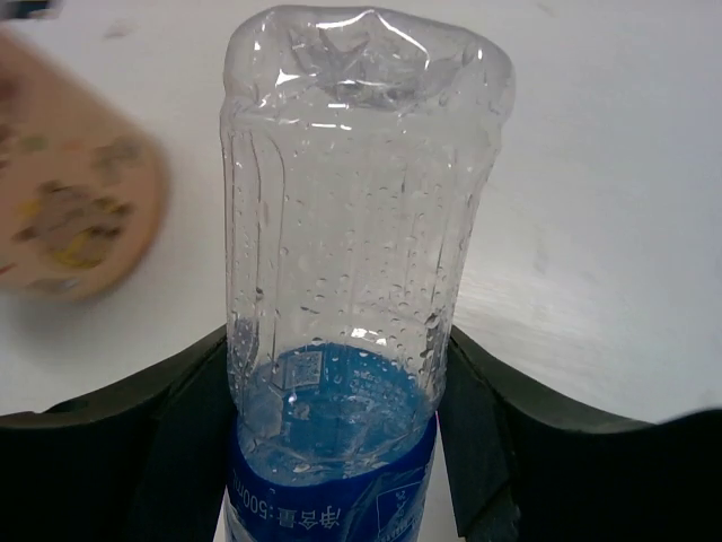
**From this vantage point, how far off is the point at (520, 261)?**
about 32.8cm

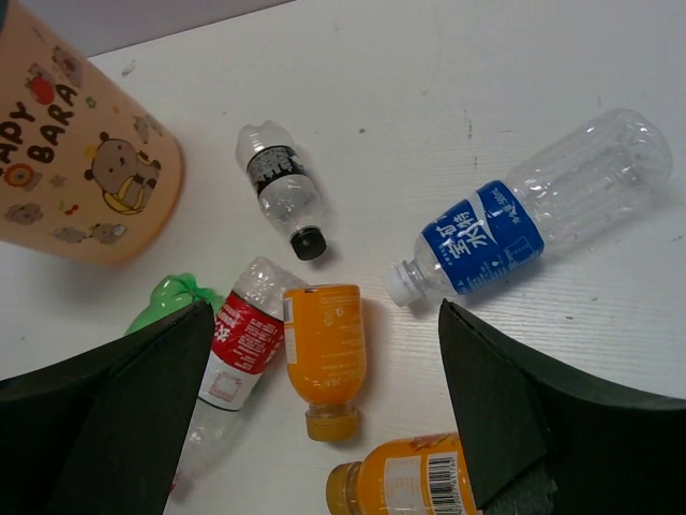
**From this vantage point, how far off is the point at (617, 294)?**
about 29.8cm

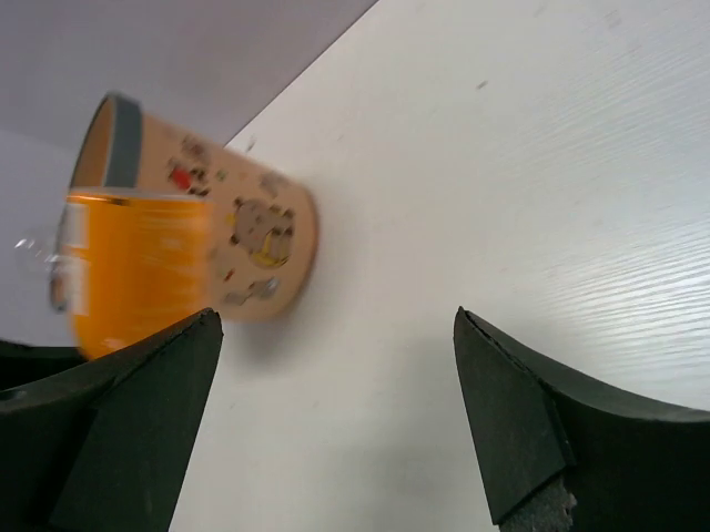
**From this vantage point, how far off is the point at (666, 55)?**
about 29.0cm

